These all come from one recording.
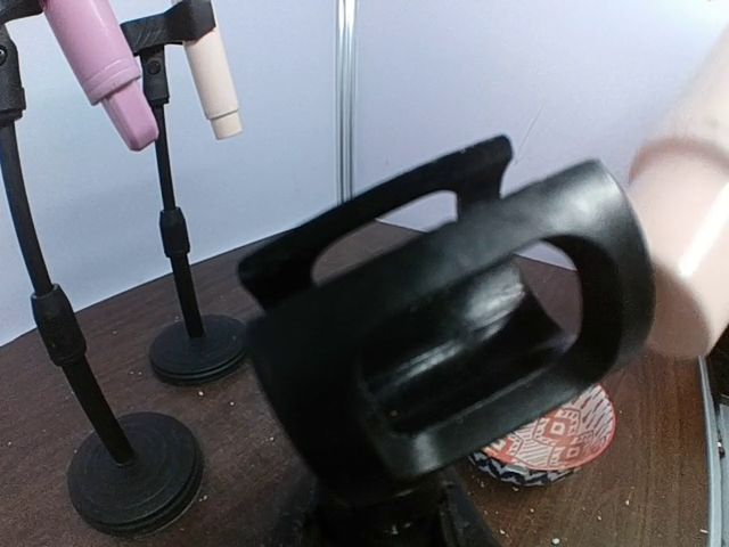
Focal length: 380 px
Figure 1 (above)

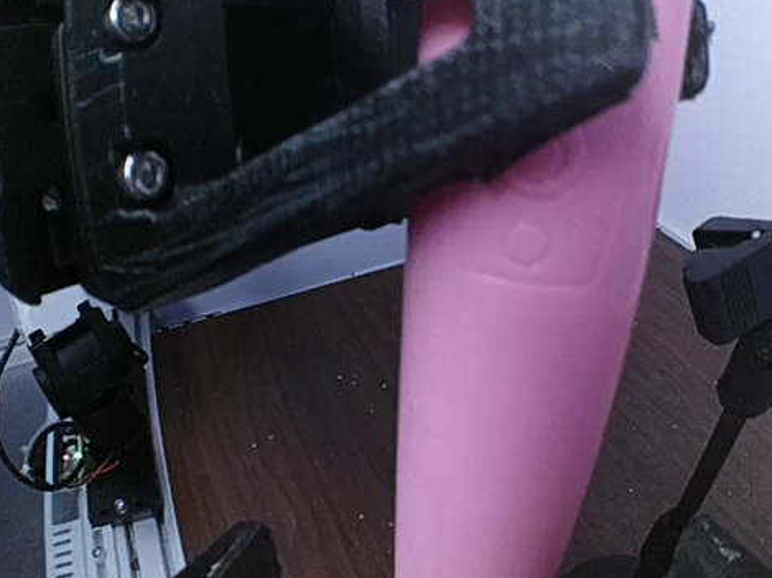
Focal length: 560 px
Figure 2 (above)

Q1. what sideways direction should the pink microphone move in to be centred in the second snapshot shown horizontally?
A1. left

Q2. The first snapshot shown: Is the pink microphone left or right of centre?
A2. left

